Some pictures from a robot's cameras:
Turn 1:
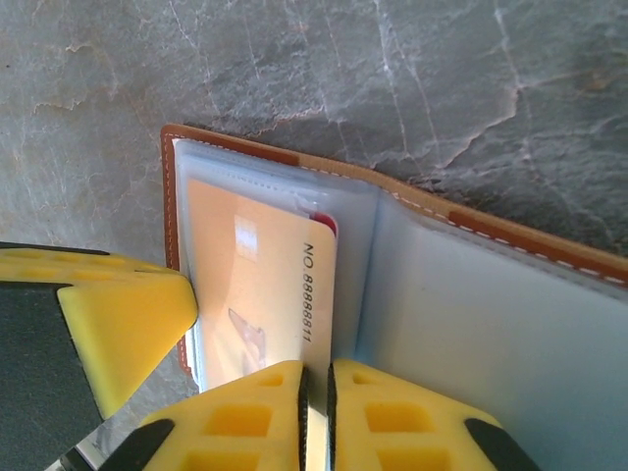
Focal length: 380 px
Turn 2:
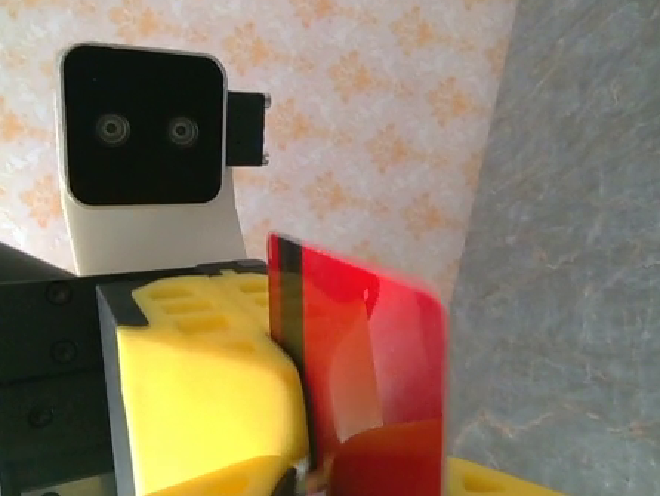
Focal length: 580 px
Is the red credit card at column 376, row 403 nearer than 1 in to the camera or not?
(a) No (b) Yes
a
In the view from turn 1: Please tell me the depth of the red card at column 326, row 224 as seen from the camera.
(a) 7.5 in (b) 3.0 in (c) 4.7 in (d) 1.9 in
b
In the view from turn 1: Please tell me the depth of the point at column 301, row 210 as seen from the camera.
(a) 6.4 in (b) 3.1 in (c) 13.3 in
b
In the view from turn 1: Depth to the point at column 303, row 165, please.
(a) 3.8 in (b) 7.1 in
a
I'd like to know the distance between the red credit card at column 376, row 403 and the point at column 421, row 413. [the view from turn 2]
0.4 in
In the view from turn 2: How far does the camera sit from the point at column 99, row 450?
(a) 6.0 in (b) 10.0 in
a
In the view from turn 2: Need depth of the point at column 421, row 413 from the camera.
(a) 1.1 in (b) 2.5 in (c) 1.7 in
b
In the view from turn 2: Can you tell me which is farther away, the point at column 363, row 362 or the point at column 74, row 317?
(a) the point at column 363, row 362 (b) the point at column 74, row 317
b
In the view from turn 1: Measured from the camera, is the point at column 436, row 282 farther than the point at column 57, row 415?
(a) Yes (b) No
b
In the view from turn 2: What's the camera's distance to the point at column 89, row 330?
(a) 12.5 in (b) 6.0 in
b
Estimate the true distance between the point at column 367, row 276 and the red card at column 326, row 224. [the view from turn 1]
0.6 in
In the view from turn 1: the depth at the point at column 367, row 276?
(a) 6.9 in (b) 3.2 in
b
